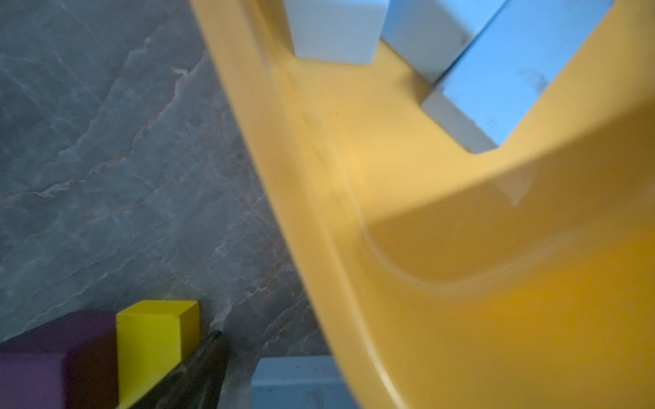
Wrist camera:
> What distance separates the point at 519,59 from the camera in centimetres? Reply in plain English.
It's roughly 7.9 centimeters from the lens.
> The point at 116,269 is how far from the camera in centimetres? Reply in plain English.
About 9.6 centimeters from the camera.
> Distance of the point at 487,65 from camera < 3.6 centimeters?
no
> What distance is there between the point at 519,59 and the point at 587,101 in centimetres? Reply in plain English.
Estimated: 4.3 centimeters.
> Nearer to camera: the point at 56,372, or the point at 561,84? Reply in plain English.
The point at 56,372.
